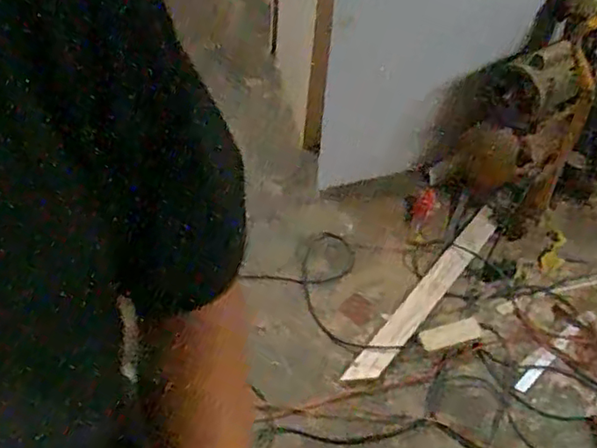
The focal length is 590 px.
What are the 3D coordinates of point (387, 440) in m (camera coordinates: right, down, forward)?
(0.216, 0.525, 1.449)

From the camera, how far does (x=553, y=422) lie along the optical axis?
59.26 inches

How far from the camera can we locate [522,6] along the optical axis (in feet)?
4.818

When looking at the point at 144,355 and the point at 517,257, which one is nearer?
the point at 144,355

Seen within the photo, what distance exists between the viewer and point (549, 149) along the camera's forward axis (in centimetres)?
182.0

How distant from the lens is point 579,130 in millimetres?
1780

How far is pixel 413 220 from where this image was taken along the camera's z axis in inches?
75.24

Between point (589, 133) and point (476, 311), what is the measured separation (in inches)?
24.07

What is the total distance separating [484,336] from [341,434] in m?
0.497

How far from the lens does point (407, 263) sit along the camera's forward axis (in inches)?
71.19

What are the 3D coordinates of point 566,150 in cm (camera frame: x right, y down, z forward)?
(80.7, -22.1, 183.3)

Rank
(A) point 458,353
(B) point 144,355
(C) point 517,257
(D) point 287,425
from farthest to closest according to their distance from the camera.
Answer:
(C) point 517,257, (A) point 458,353, (D) point 287,425, (B) point 144,355

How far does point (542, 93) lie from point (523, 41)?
166 mm

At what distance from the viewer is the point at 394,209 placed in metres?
1.931

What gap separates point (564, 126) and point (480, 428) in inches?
35.71

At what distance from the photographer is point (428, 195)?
6.422ft

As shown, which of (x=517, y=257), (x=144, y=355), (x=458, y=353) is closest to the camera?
(x=144, y=355)

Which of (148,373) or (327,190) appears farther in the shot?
(327,190)

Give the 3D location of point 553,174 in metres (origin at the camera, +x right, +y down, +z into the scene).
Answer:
(0.778, -0.152, 1.856)

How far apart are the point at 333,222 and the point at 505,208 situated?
0.540m

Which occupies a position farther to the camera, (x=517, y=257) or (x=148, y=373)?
(x=517, y=257)

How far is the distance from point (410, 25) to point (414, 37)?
4.3cm

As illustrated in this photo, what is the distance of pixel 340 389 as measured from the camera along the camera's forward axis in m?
1.538
